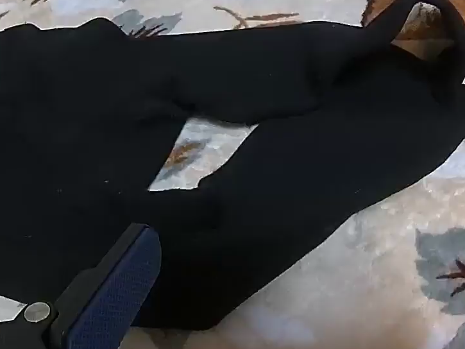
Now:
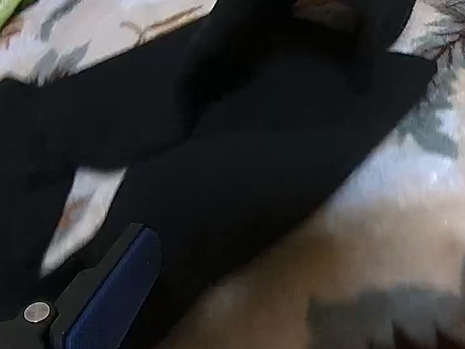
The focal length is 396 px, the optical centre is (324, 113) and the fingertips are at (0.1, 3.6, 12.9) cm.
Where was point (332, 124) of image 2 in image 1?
[426, 122]
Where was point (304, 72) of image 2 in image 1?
[402, 83]
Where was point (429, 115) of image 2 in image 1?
out of view
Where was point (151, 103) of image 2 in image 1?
[276, 78]
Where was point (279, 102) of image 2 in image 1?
[387, 100]
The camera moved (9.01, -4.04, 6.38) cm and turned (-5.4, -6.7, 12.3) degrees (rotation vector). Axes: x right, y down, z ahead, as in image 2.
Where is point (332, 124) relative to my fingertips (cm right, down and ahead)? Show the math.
Same point in image 1: (426, 122)
Lens distortion: small
Corrected for the turn = (426, 122) rotated by (5.4, 6.7, -12.3) degrees = (473, 56)
Parallax in x = 473 - 332 = 141 px
Pixels from centre = 473 - 324 = 149 px
Depth = (focal length × move right - pixels from centre × move ahead) / parallax = (396 × 9.01 - 149 × 6.38) / 141 = (3567.96 - 950.62) / 141 = 2617.34 / 141 = 18.6 cm
Right of the camera = (x - centre x) × depth / focal length = (332 - 324) × 18.6 / 396 = 0.4 cm
Down from the camera = (y - centre y) × depth / focal length = (124 - 113) × 18.6 / 396 = 0.5 cm
From the fingertips = (right, down, depth) - fingertips = (0.4, 0.5, 18.6) - (0.1, 3.6, 12.9) = (0.3, -3.1, 5.7) cm
Would the fingertips close on that exact spot? no
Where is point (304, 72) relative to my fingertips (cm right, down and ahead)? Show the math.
Same point in image 1: (402, 83)
Lens distortion: small
Corrected for the turn = (402, 83) rotated by (5.4, 6.7, -12.3) degrees = (440, 22)
Parallax in x = 440 - 304 = 136 px
Pixels from centre = 440 - 324 = 116 px
Depth = (focal length × move right - pixels from centre × move ahead) / parallax = (396 × 9.01 - 116 × 6.38) / 136 = (3567.96 - 740.08) / 136 = 2827.88 / 136 = 20.8 cm
Right of the camera = (x - centre x) × depth / focal length = (304 - 324) × 20.8 / 396 = -1.1 cm
Down from the camera = (y - centre y) × depth / focal length = (72 - 113) × 20.8 / 396 = -2.2 cm
From the fingertips = (right, down, depth) - fingertips = (-1.1, -2.2, 20.8) - (0.1, 3.6, 12.9) = (-1.2, -5.8, 7.9) cm
Would the fingertips close on that exact spot? no
